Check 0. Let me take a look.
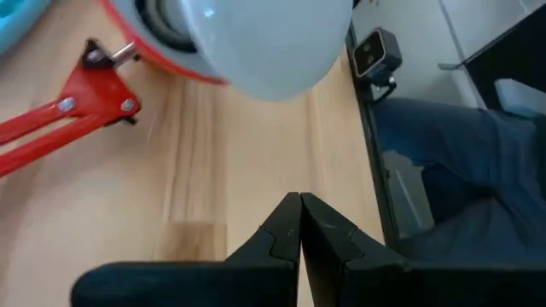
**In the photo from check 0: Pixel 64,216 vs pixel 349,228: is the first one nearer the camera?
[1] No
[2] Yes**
[1]

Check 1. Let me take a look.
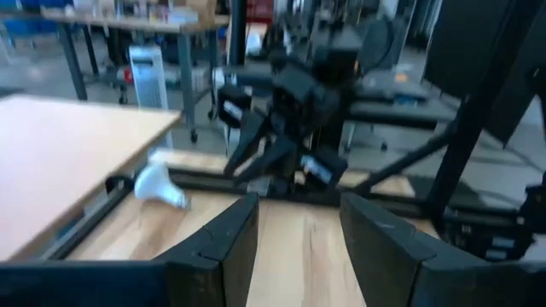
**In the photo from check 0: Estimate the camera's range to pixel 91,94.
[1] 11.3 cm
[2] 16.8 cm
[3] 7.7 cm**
[2]

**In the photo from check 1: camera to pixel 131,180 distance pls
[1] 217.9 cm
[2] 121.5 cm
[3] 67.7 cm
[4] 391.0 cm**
[3]

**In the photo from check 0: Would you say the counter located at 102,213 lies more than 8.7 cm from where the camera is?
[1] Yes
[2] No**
[1]

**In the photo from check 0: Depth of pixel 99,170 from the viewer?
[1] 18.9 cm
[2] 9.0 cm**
[1]

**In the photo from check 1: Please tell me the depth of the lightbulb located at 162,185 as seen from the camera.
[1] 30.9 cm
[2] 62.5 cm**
[2]

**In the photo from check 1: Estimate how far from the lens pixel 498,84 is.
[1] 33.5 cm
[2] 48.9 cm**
[2]

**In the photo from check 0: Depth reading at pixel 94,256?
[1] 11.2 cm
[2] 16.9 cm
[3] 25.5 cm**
[2]

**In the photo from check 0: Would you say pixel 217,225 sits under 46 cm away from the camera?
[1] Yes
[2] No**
[1]

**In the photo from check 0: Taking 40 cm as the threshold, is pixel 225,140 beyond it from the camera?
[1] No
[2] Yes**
[1]

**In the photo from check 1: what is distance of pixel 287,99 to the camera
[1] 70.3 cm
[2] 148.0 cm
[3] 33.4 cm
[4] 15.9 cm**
[3]

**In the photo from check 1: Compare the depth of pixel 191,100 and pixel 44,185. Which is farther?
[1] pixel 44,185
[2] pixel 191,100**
[2]

